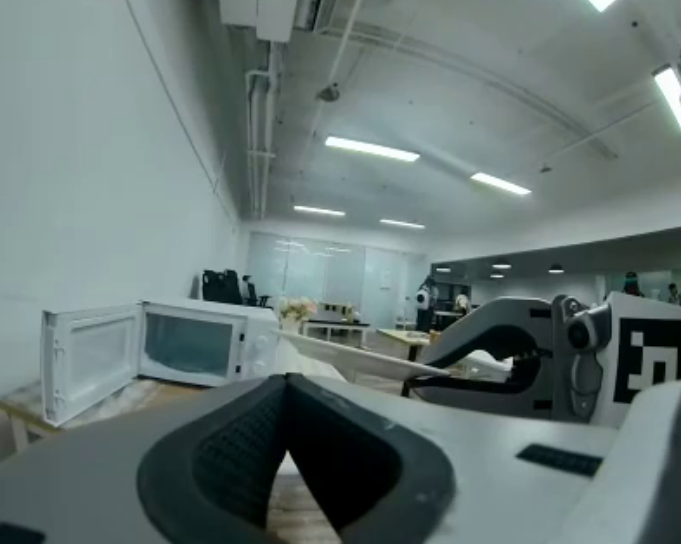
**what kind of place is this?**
a big indoor office or lab space

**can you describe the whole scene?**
dark gripper fingers fill the bottom of the view, and a second grey and black gripper on the right holds a flat, pale item. on the left, a white microwave sits on a table with its door wide open. behind them is a large room with flowers, tables, black chairs, glass walls and long ceiling lights.

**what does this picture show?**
a robot gripper's view of a bright room, with an open white microwave on a table and another gripper holding something flat and pale.

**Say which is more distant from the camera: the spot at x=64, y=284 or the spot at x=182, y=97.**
spot at x=182, y=97

